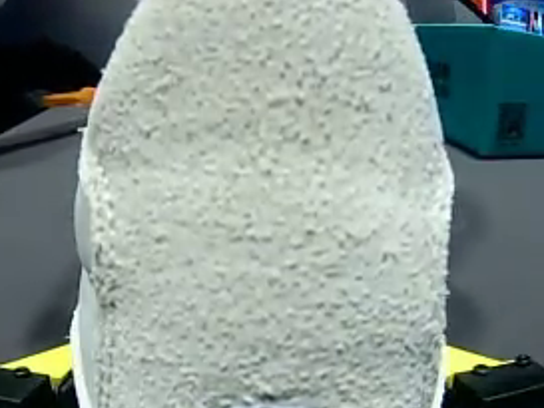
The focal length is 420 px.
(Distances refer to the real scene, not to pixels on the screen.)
The vector from point column 469, row 397 to point column 385, row 180 has a length of five centimetres.
Looking through the camera, point column 543, row 269 is about twenty centimetres away.
When point column 112, row 26 and point column 385, row 180 are compared by camera distance, the farther is point column 112, row 26.
